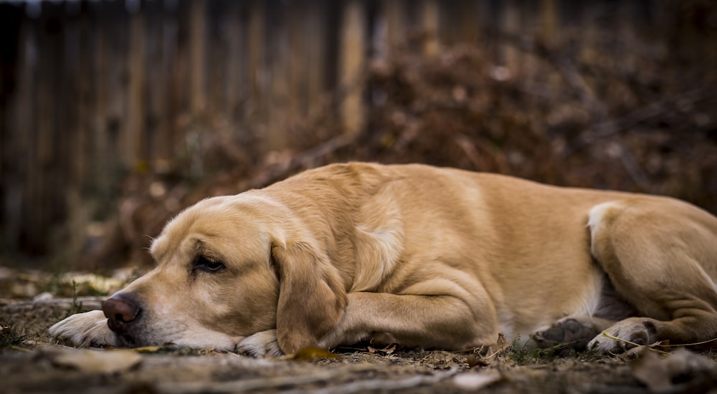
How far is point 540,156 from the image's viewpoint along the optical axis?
5.94 meters

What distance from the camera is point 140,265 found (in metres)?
5.20

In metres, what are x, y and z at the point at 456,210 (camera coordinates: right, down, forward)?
(0.58, 0.08, 3.60)

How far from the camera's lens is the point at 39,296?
4082 millimetres

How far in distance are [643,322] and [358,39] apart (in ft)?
16.8

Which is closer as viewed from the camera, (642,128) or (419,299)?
(419,299)

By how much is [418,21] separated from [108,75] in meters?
4.25

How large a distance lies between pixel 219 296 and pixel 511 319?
1.68 meters

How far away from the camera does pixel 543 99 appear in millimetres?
6797

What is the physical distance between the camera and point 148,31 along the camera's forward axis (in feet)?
26.3

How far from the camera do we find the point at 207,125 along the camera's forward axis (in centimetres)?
768

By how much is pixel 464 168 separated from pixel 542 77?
2.01 m

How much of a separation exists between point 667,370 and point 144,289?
216cm

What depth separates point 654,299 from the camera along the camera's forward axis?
135 inches

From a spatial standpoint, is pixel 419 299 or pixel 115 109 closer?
pixel 419 299

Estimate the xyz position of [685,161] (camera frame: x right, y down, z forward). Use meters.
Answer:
(3.48, -0.38, 6.48)

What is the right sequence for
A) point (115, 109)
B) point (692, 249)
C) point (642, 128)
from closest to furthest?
point (692, 249), point (642, 128), point (115, 109)

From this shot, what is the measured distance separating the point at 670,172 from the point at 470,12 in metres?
2.86

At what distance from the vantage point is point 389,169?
3688 mm

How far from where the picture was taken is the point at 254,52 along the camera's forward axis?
7664 millimetres

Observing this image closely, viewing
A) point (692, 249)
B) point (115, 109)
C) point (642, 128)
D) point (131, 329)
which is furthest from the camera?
point (115, 109)

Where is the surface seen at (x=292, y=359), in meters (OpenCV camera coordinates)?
(-0.28, 0.69, 2.57)
